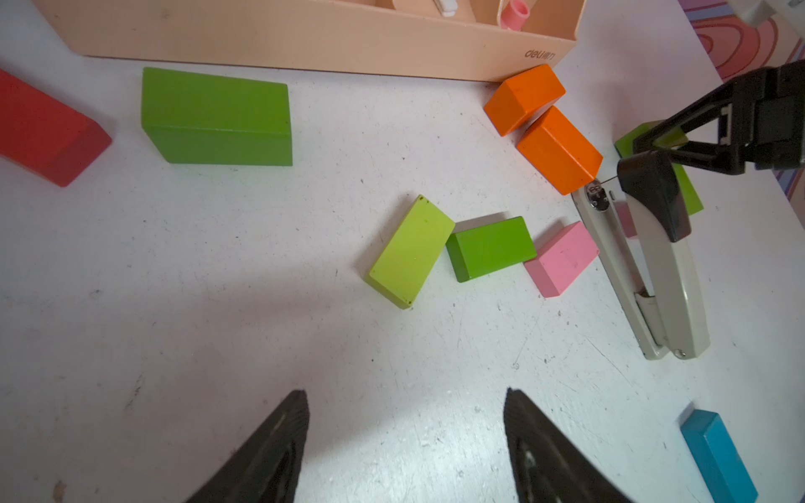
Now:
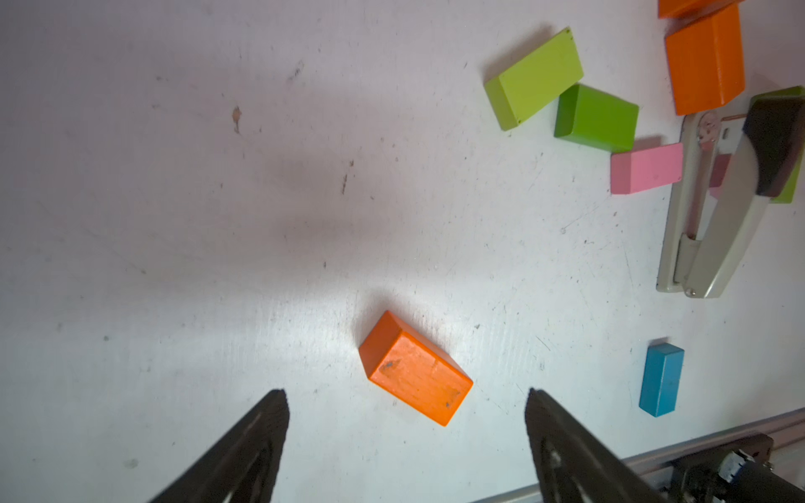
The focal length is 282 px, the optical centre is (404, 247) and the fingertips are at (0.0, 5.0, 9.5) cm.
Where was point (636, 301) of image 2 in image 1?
[635, 386]
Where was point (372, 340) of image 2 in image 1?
out of view
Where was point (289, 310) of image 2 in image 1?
out of view
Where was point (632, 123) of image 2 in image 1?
[524, 232]
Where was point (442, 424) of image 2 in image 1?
out of view
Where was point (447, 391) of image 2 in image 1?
out of view
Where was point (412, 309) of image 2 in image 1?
out of view
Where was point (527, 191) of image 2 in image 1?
[457, 351]
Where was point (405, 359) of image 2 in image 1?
out of view
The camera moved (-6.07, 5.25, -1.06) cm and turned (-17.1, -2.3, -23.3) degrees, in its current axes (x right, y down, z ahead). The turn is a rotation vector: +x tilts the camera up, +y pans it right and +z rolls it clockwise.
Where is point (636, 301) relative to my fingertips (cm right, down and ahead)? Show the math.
In image 1: (635, 386)
Lens distortion: small
Without the rotation = (635, 386) rotated by (17.1, 2.3, 23.3) degrees = (571, 367)
Disparity in y = 367 - 301 = 66 px
Pixels from centre = 367 - 247 = 120 px
Depth = (focal length · move down - pixels from centre · move ahead) / disparity = (282 · 5.25 - 120 · (-1.06)) / 66 = (1480.5 - (-127.2)) / 66 = 1607.7 / 66 = 24.4 cm
Right of the camera ≈ 20.1 cm
Down from the camera ≈ 4.4 cm
From the fingertips = (right, down, depth) - fingertips = (20.1, 4.4, 24.4) - (0.0, 5.0, 9.5) = (20.1, -0.6, 14.9) cm
Would the fingertips close on that exact spot? no
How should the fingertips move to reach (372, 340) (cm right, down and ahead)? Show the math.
In image 1: out of view, so can't triangulate
Depth ≈ 16.2 cm
Right of the camera ≈ -1.8 cm
Down from the camera ≈ 5.0 cm
From the fingertips = (right, down, depth) - fingertips = (-1.8, 5.0, 16.2) - (0.0, 5.0, 9.5) = (-1.8, 0.0, 6.7) cm
Would the fingertips close on that exact spot? no
